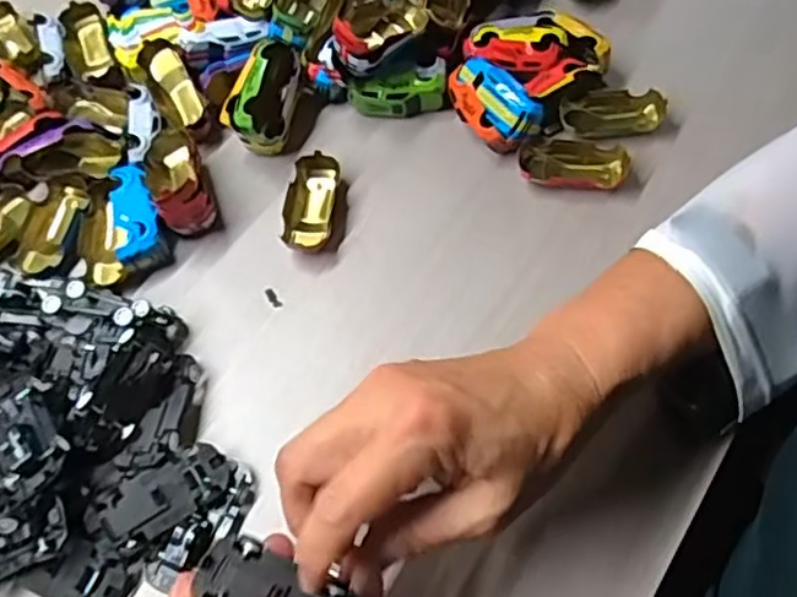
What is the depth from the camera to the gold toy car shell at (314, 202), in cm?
44.7
